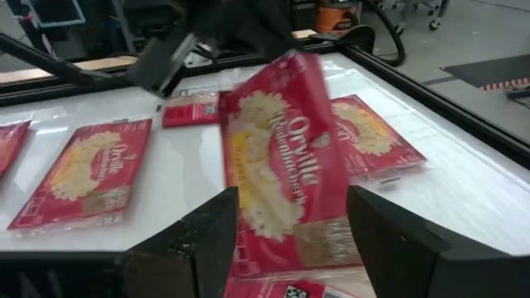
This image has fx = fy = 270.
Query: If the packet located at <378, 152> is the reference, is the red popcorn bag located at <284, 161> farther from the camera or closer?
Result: closer
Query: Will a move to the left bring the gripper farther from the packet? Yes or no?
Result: Yes.
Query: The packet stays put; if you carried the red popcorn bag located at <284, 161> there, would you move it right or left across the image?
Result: right
